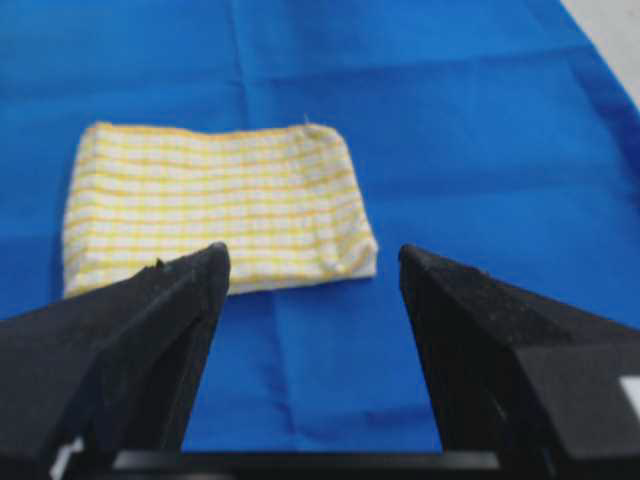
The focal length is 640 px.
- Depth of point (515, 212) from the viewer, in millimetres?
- ~421 millimetres
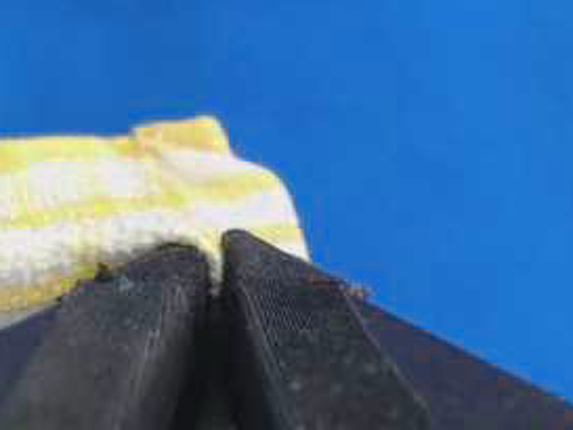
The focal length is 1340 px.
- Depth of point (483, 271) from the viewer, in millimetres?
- ~254 millimetres
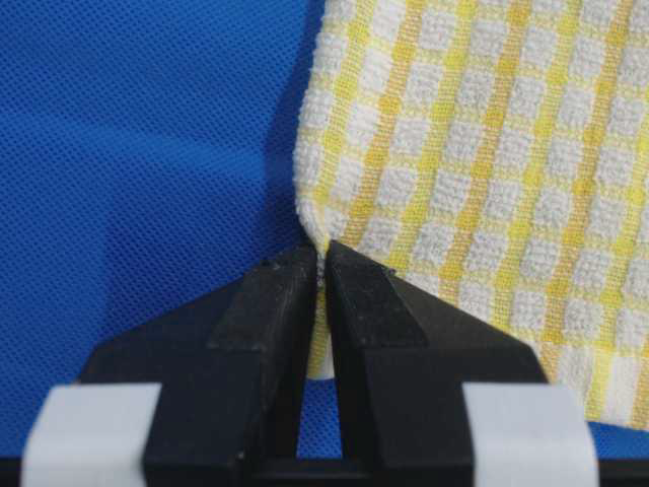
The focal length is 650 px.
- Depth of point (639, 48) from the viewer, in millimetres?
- ~158 millimetres
